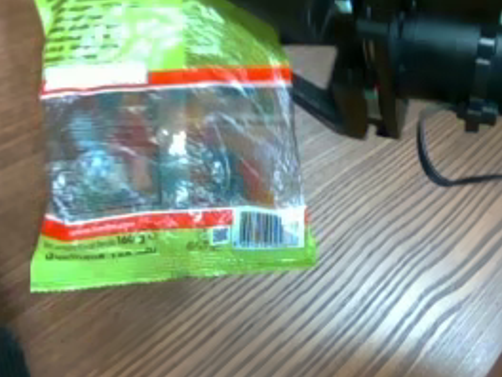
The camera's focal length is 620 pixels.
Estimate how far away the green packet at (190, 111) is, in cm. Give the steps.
Physical span: about 11.0 cm
Edge pixels: (45, 125), (289, 102)
Span in the image = sqrt((289 - 45)^2 + (125 - 102)^2) = 245 px
Depth = focal length * physical span / span in the image = 620 * 11.0 / 245 = 27.8 cm
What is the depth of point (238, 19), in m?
0.280
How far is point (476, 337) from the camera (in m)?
0.492
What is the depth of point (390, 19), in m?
0.230
